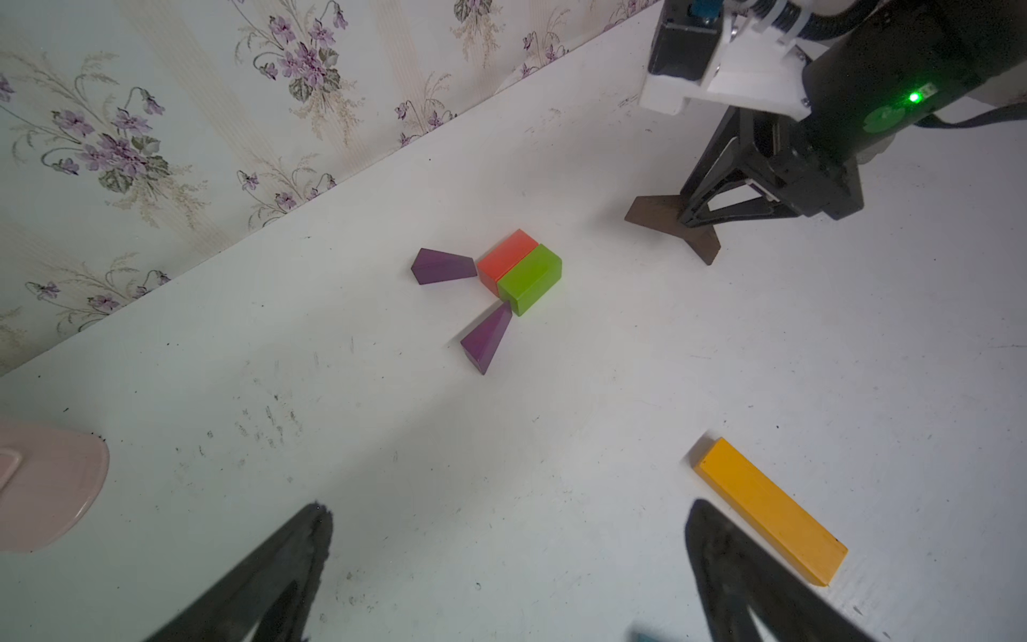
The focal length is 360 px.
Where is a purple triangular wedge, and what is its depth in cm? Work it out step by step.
Position in the image: (436, 266)
Edge pixels: (411, 268), (472, 259)
Size in pixels = √((472 − 411)² + (268 − 259)²) = 62 px
Physical size ≈ 6.2 cm
Distance from the camera = focal length × physical size ÷ size in pixels = 360 × 6.2 ÷ 62 = 36.0 cm
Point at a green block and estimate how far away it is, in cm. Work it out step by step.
Position in the image: (536, 273)
Edge pixels: (508, 300), (555, 254)
Size in pixels = √((555 − 508)² + (300 − 254)²) = 66 px
Physical size ≈ 6.3 cm
Distance from the camera = focal length × physical size ÷ size in pixels = 360 × 6.3 ÷ 66 = 34.4 cm
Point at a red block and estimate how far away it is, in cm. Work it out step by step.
Position in the image: (515, 248)
Edge pixels: (484, 284), (524, 233)
Size in pixels = √((524 − 484)² + (284 − 233)²) = 65 px
Physical size ≈ 6.4 cm
Distance from the camera = focal length × physical size ÷ size in pixels = 360 × 6.4 ÷ 65 = 35.4 cm
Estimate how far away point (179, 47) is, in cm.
34.5
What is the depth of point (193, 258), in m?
0.455
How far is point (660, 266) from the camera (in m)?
0.365
